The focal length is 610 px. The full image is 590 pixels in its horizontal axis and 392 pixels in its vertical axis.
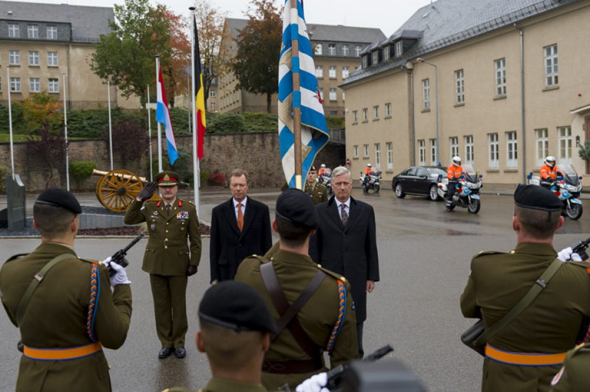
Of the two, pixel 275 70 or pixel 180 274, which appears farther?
pixel 275 70

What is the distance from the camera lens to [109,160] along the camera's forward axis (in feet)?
162

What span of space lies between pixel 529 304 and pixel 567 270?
9.8 inches

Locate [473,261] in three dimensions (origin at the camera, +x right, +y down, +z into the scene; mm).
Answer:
(919, 337, 3146)

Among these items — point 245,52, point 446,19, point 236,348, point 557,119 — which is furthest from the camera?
point 245,52

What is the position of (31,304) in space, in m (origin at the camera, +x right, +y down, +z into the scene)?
(-1.28, 0.53, 2.96)

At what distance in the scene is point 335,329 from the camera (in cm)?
275

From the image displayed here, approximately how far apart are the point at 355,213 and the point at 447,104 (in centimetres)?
3575

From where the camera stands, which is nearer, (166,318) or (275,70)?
(166,318)

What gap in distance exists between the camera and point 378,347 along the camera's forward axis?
6039 mm

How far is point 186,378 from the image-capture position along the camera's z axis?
17.5 ft

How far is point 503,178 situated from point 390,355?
3073cm

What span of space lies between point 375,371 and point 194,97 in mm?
15003

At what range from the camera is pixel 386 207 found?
24328 millimetres

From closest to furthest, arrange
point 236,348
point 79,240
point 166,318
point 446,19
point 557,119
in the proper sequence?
point 236,348 < point 166,318 < point 79,240 < point 557,119 < point 446,19

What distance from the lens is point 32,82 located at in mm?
63031

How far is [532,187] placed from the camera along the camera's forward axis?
309 cm

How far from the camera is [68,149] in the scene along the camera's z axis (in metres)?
46.9

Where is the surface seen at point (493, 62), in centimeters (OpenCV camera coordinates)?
(1150, -776, 3544)

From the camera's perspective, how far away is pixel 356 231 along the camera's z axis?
534 centimetres

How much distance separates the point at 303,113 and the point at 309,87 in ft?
0.95

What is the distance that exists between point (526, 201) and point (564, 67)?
30.6 m
